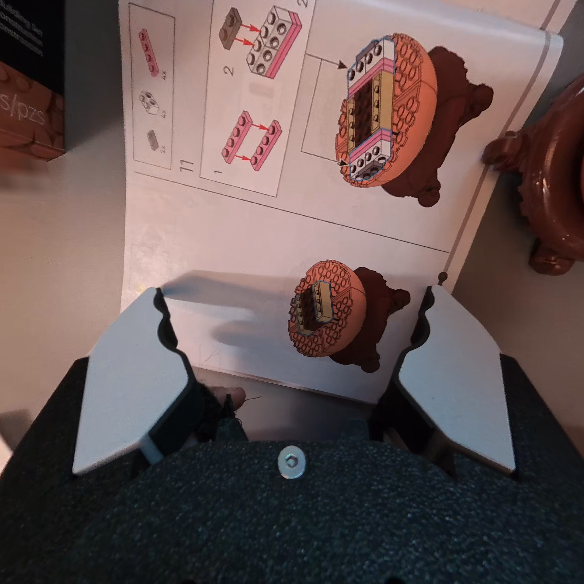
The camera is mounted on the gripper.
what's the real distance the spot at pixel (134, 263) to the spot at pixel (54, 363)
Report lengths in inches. Roughly 3.3in in a straight line.
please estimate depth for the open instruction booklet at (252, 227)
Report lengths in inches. 5.0in, roughly.
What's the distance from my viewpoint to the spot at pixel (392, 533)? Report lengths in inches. About 1.6in from the camera.
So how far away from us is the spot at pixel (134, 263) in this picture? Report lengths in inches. It's roughly 5.2in from the lens.
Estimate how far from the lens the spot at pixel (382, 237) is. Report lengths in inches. Around 5.0in.
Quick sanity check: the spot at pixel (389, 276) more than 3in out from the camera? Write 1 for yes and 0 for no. 1
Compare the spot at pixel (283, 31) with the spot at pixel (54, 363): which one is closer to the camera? The spot at pixel (283, 31) is nearer.
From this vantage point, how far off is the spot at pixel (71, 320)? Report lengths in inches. Close to 5.5in.
